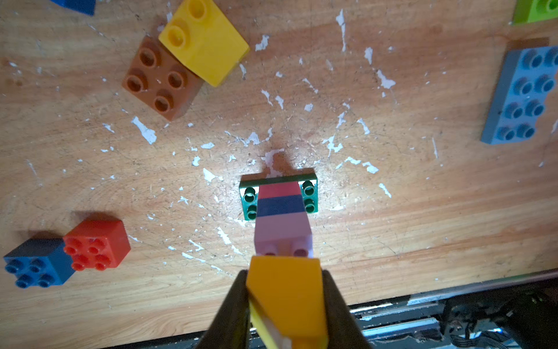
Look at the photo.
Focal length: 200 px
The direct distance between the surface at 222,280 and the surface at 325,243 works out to 4.5 inches.
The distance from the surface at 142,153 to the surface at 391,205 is 8.5 inches.
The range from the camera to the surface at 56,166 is 5.8 inches.
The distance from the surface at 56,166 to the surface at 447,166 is 12.5 inches.
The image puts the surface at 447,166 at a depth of 6.8 inches.
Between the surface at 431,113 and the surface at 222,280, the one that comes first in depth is the surface at 431,113.
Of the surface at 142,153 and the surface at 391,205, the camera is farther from the surface at 391,205.
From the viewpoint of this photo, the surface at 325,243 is 7.7 inches away.
